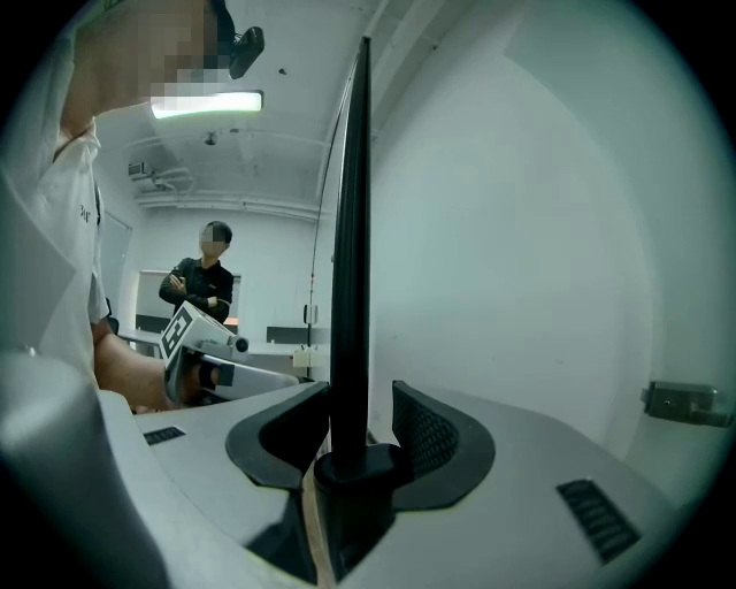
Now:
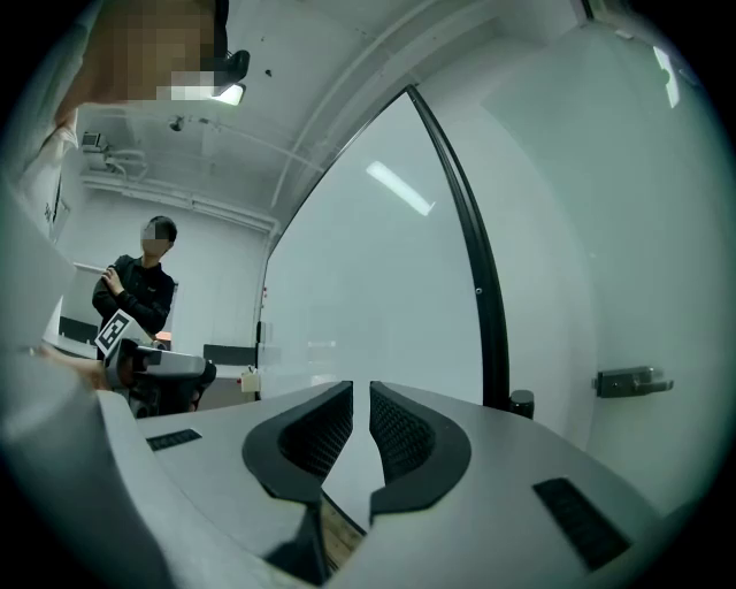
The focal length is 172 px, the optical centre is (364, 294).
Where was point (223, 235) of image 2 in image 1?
[276, 229]
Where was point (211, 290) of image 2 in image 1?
[270, 279]
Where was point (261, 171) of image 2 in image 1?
[302, 165]
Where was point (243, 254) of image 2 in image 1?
[296, 244]
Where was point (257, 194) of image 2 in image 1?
[302, 187]
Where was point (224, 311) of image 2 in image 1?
[284, 296]
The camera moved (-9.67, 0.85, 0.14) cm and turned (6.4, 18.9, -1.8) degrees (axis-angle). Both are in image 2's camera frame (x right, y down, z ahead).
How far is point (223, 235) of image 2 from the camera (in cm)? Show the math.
Match in image 1: (276, 229)
Lens distortion: too large to triangulate
Depth by eye ≈ 214.0 cm
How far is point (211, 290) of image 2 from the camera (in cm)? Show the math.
Match in image 1: (270, 279)
Lens distortion: too large to triangulate
Depth by eye ≈ 193.2 cm
